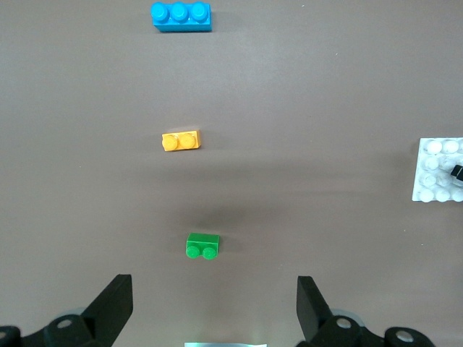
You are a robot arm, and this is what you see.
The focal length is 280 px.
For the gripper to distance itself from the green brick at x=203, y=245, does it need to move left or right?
right

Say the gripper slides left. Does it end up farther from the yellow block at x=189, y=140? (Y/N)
N

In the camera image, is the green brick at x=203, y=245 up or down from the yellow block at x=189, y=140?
down

